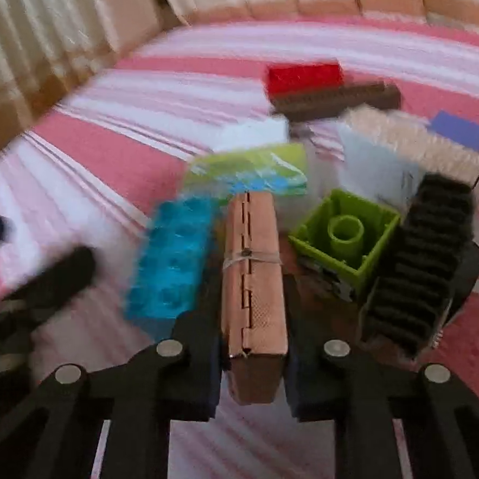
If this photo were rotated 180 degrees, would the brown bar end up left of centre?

Yes.

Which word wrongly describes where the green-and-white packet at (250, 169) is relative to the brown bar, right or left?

Right.

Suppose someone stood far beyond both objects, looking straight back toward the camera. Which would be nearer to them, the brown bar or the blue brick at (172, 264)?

The brown bar.

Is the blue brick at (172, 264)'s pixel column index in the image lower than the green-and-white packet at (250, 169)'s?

Yes.

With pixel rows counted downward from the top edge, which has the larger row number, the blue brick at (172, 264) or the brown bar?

The blue brick.

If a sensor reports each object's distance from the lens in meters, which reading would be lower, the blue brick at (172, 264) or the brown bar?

The blue brick.

